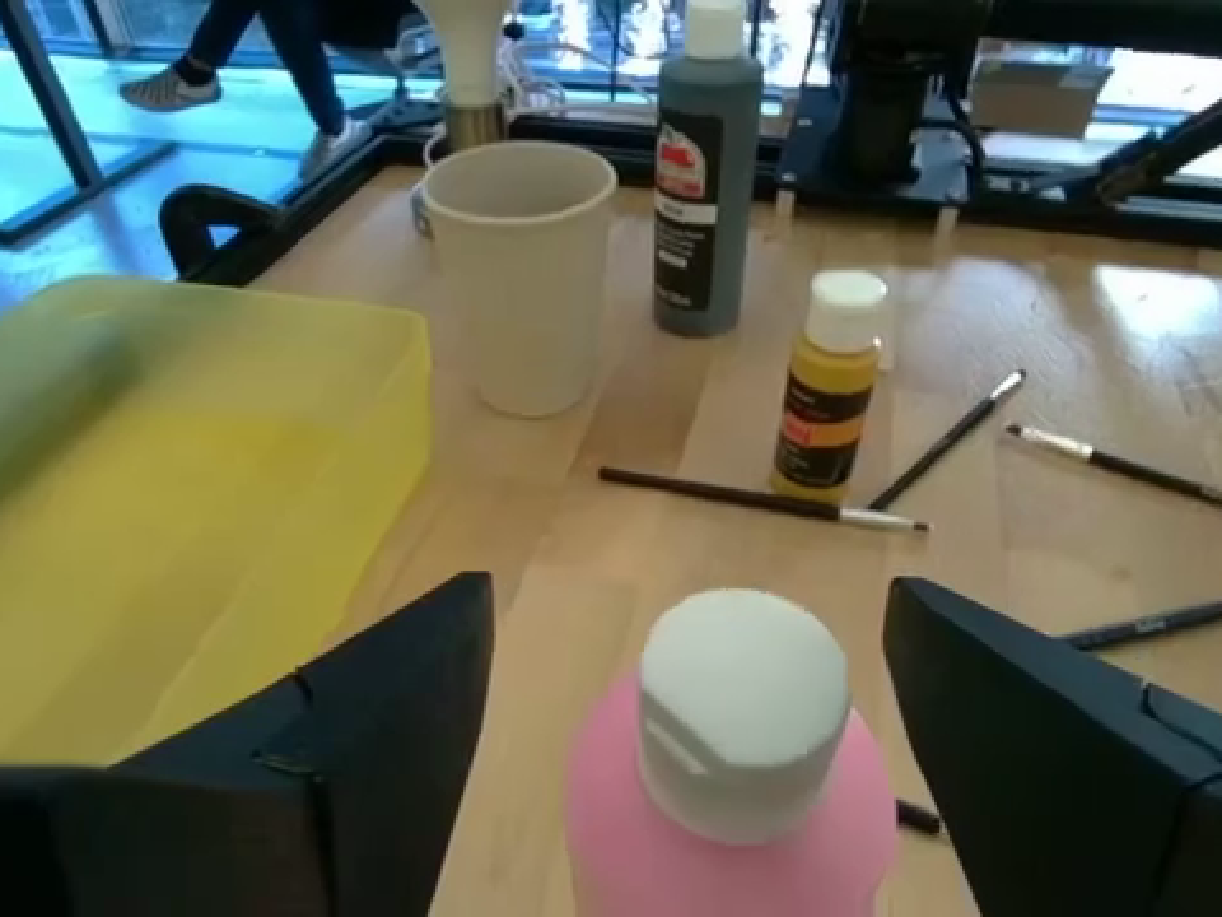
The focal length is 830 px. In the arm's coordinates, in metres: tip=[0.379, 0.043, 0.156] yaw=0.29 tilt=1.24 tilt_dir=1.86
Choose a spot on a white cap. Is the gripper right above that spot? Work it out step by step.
White cap: pixel (739, 689)
Where the gripper would land: (686, 621)
Offset right in the image ≈ 0.005 m
Offset up in the image ≈ -0.011 m
Image right, in the arm's axes = (cos(yaw), sin(yaw)) = (cos(0.29), sin(0.29)) = (0.958, 0.286)
Image up, in the arm's axes = (-sin(yaw), cos(yaw)) = (-0.286, 0.958)
Move = offset right × image right + offset up × image up = 0.005 × (0.958, 0.286) + (-0.011) × (-0.286, 0.958) = (0.008, -0.009) m
New position = tip + move = (0.379, 0.043) + (0.008, -0.009) = (0.387, 0.034) m
Distance to move = √(0.008² + (-0.009)²) = 0.012 m
Lined up (within 0.02 m)? 0.012 < 0.02, so yes
